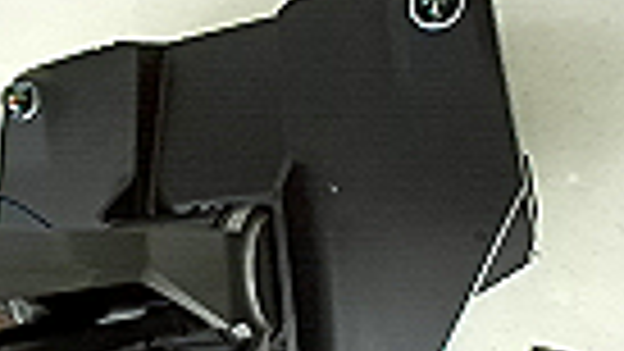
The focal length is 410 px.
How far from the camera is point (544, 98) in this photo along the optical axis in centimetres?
60.7

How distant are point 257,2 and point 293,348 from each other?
0.640m

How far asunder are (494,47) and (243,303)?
329 millimetres

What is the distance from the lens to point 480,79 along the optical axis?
1.266 feet

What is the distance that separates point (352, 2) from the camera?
0.435m

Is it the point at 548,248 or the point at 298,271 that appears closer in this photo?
the point at 298,271

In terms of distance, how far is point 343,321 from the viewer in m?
0.383

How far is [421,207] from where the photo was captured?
0.383 meters

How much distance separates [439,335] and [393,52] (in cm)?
27.6

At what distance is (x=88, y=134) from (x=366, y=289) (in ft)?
1.289

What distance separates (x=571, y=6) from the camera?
1.981 feet

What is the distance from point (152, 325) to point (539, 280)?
0.538 metres

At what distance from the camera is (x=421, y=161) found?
1.280 ft

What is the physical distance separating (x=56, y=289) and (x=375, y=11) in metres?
0.368

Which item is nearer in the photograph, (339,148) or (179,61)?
(339,148)

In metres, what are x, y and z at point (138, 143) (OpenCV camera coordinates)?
(-0.207, -0.039, 0.506)

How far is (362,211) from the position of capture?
39.5 cm

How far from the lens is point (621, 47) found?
58.0 cm

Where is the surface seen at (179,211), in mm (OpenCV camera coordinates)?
(-156, 43, 496)

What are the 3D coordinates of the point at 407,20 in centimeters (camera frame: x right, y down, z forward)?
(9.8, -15.8, 41.3)

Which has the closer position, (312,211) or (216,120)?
(312,211)
